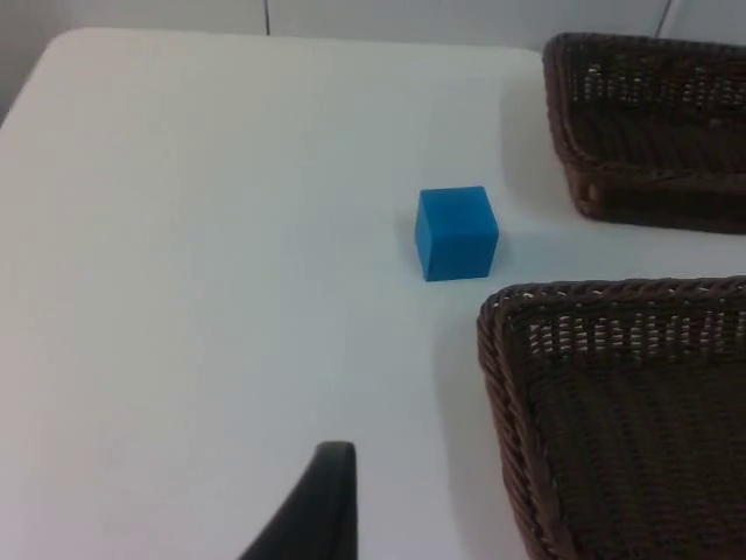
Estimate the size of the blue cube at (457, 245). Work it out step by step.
Physical span ≈ 6.7 cm
Opposite edges: (454, 188), (459, 279)
Span in the image = sqrt((459 - 454)^2 + (279 - 188)^2) = 91 px
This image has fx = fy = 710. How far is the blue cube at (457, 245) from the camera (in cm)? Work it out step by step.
Distance = focal length * physical span / span in the image = 710 * 6.7 / 91 = 52.3 cm
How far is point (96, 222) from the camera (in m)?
0.556
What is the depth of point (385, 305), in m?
0.518
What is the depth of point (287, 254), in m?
0.545
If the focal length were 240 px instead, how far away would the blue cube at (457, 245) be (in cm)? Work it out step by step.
Distance = focal length * physical span / span in the image = 240 * 6.7 / 91 = 17.7 cm
